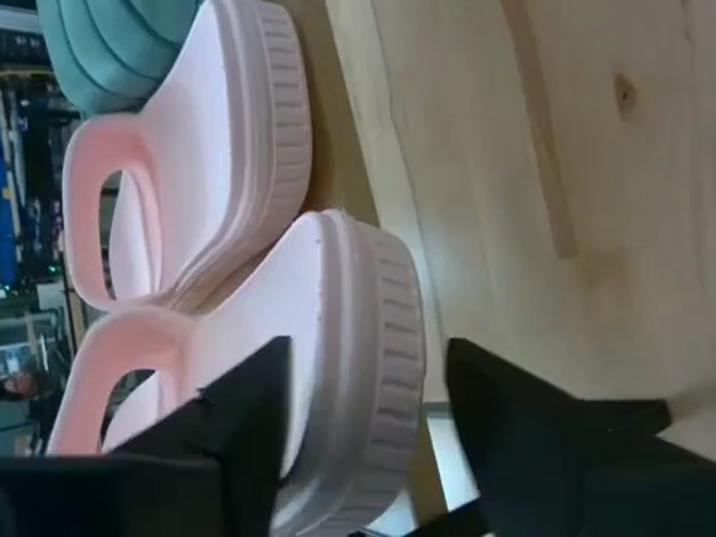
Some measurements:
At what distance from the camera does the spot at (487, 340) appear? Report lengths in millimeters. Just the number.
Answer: 300
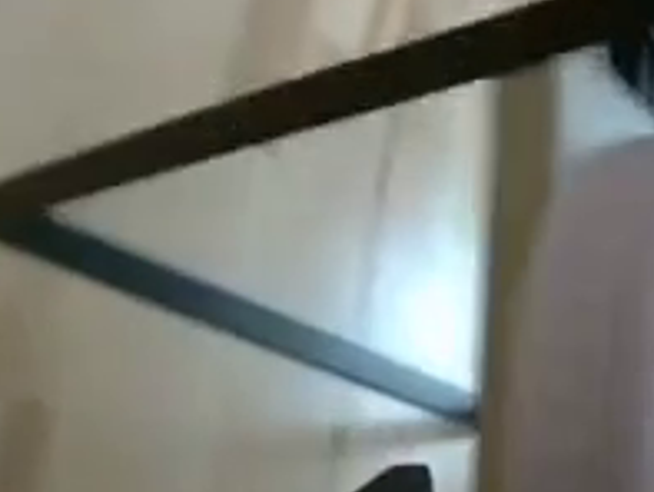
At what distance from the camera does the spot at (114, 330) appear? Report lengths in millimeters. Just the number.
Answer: 282
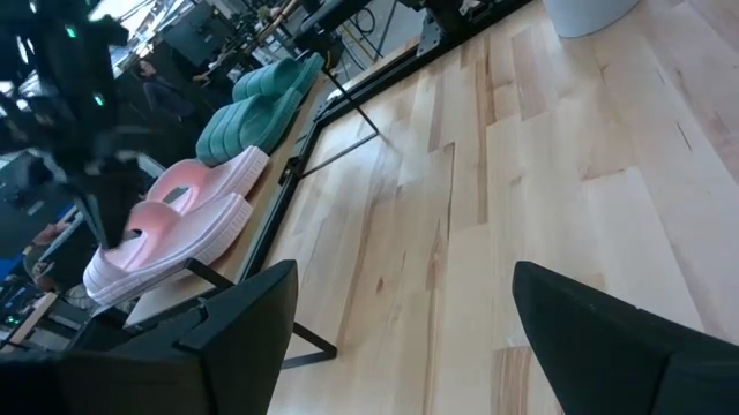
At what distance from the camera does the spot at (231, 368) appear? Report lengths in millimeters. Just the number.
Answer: 67
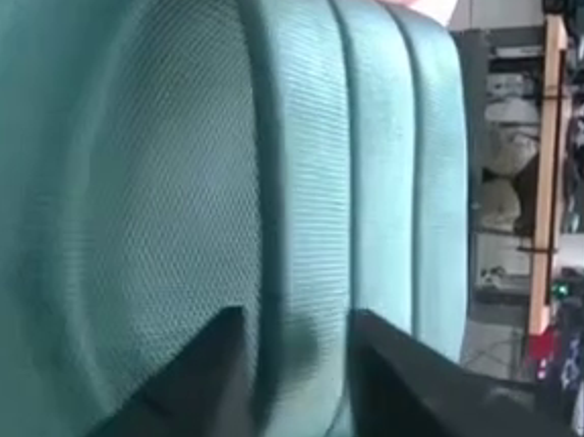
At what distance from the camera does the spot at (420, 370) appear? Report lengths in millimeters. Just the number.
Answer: 83
